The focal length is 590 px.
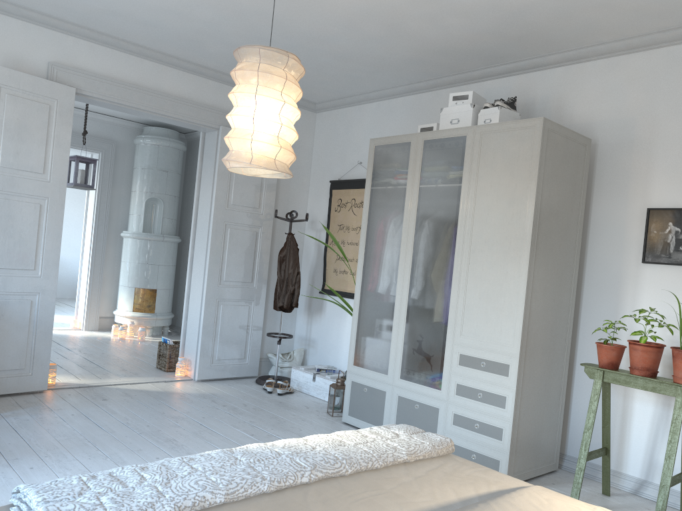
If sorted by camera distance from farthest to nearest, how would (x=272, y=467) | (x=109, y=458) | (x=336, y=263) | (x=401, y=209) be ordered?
(x=401, y=209)
(x=336, y=263)
(x=109, y=458)
(x=272, y=467)

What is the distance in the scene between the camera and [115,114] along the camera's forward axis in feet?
24.8

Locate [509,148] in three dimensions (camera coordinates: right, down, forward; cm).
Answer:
(102, -71, 358)

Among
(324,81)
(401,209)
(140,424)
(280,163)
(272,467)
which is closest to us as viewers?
(272,467)

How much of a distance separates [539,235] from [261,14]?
232 centimetres

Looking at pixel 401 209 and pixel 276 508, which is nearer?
pixel 276 508

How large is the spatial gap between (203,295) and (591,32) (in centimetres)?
376

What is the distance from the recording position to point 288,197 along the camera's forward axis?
19.8 feet

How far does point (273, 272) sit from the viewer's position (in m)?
5.96

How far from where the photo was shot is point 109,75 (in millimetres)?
4750

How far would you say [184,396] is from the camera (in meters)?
4.84

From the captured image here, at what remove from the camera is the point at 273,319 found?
6.01 metres

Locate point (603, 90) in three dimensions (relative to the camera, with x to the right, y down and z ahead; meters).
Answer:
(1.75, -1.17, 3.93)

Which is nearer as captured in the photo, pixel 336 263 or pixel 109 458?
pixel 109 458

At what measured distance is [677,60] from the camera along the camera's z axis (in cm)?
361

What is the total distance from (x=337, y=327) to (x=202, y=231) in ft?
5.18

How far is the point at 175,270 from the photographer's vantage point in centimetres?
802

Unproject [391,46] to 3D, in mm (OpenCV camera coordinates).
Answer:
(365, -1599, 4287)

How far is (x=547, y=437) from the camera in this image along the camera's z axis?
3740mm

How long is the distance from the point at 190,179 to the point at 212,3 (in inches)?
185

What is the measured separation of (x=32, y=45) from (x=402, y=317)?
3373 mm

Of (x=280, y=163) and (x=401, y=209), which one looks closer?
(x=280, y=163)

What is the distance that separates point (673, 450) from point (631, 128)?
199cm
